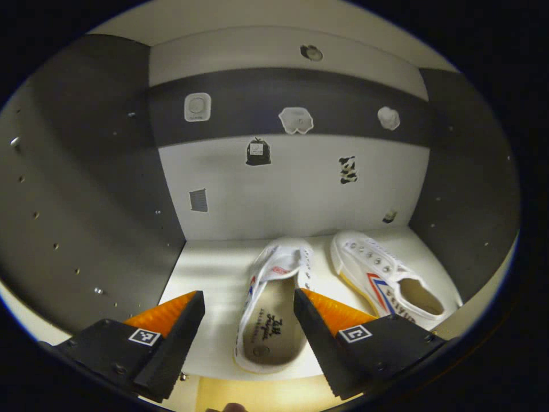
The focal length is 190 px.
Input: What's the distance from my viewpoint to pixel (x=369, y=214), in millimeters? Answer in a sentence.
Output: In camera coordinates, pixel (x=369, y=214) has a depth of 333 mm.
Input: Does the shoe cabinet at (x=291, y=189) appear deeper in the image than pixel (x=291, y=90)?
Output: Yes.
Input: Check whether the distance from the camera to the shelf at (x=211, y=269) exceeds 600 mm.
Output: No.
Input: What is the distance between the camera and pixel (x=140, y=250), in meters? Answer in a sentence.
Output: Seen from the camera, pixel (x=140, y=250) lies at a depth of 0.170 m.
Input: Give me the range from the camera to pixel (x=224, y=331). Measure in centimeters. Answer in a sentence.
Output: From where the picture was taken, pixel (x=224, y=331) is about 16.4 cm away.
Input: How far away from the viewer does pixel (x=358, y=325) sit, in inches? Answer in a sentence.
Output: Pixel (x=358, y=325) is at a depth of 2.9 in.
